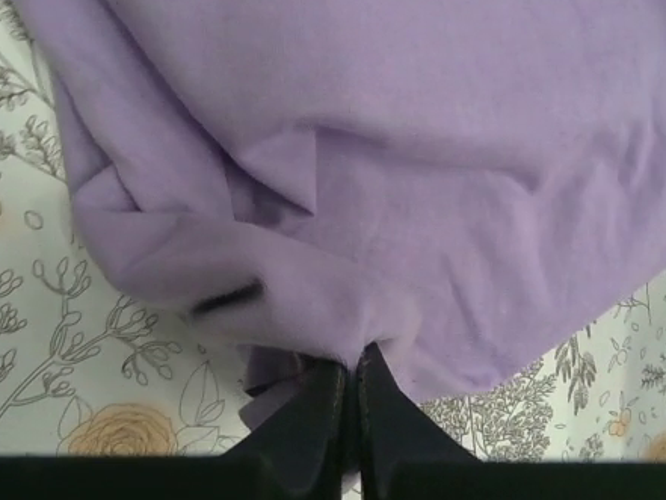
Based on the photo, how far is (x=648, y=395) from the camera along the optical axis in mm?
323

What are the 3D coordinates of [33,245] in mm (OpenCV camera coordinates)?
(-97, -1, 196)

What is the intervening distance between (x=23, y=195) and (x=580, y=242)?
21.1 cm

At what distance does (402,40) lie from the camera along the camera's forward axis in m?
0.203

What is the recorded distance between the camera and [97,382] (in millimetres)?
210

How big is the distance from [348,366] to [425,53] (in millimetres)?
127

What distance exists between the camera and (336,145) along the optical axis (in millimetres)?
202

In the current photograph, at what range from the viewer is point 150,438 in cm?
22.0

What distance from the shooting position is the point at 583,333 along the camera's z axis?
29.5 centimetres

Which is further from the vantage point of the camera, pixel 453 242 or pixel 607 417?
pixel 607 417

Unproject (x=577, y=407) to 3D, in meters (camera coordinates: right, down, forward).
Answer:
(0.129, 0.082, 0.302)

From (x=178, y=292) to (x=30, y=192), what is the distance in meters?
0.064

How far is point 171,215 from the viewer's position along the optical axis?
18.3cm

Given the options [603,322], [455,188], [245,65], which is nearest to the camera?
[245,65]

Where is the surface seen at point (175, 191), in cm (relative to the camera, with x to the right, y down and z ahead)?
(-4.9, -1.8, 19.0)

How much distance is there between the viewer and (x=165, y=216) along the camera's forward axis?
0.183 metres

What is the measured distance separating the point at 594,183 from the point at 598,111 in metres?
0.030

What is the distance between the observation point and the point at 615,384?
31.0cm

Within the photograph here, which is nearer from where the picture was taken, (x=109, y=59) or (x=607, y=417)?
(x=109, y=59)

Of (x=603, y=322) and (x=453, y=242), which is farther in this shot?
(x=603, y=322)

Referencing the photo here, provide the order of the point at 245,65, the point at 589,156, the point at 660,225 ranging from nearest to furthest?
the point at 245,65
the point at 589,156
the point at 660,225

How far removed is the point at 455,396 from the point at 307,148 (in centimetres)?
14.2

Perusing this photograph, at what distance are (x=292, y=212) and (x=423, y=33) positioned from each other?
0.077 metres
